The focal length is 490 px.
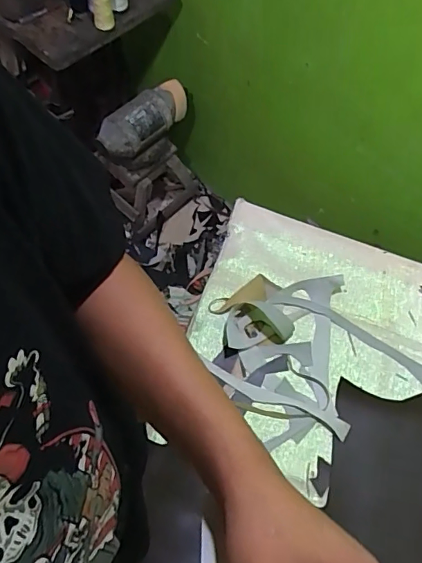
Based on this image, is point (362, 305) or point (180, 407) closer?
point (180, 407)

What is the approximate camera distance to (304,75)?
1.140 m

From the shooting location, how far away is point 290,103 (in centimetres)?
122.7

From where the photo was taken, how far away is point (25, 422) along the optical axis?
298 mm

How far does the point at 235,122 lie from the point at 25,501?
1283 millimetres

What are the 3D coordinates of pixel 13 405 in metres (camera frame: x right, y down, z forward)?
(-0.114, 0.072, 0.283)

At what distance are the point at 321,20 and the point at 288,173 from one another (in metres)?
0.446

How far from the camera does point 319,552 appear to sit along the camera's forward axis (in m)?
0.279

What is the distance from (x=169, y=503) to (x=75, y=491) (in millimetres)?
360

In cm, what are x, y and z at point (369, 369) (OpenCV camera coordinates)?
(25.3, 14.1, 78.4)

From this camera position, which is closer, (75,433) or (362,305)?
(75,433)

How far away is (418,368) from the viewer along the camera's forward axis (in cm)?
78.9

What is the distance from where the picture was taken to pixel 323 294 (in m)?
0.838

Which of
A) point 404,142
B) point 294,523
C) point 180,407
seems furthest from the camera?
point 404,142

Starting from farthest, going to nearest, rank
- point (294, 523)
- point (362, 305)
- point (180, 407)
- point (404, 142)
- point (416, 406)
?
point (404, 142), point (362, 305), point (416, 406), point (180, 407), point (294, 523)

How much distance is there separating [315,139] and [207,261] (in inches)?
21.77

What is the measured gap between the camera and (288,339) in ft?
2.613

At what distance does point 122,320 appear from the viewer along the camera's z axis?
15.65 inches

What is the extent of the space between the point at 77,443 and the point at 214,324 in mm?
458

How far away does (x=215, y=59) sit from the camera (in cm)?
134.4

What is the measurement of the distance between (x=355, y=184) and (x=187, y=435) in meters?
1.035

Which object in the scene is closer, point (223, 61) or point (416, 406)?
point (416, 406)

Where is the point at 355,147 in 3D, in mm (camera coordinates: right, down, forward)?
(352, -325, 1175)
